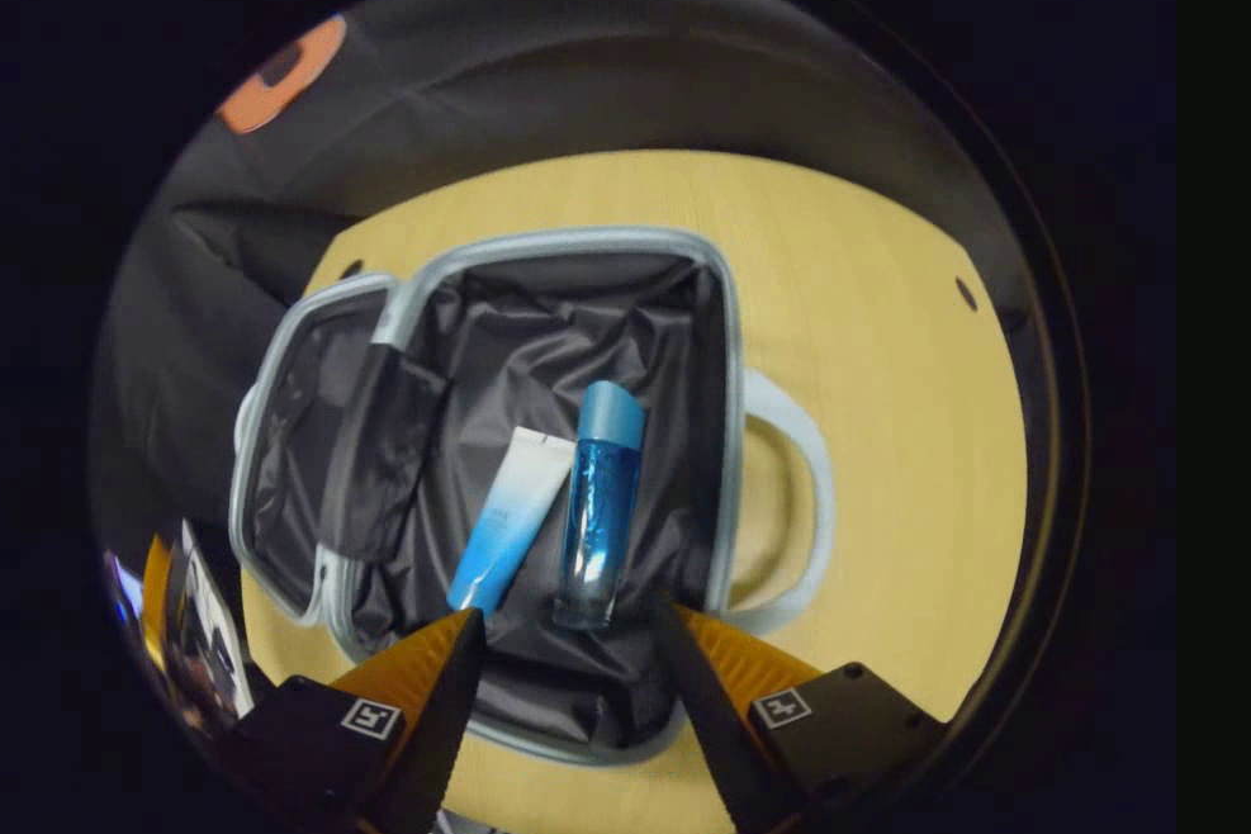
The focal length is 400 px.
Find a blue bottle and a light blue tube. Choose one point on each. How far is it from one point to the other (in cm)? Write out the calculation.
Blue bottle: pixel (603, 477), depth ≈ 21.3 cm
Light blue tube: pixel (536, 464), depth ≈ 24.5 cm
Difference across the image ≈ 3.9 cm
Depth difference = 24.5 − 21.3 = 3.2 cm
Straight-line distance = √(difference across the image² + depth difference²) = √(3.9² + 3.2²) = 5.0 cm
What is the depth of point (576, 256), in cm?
22.8
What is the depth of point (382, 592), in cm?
23.1
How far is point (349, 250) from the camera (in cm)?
43.2
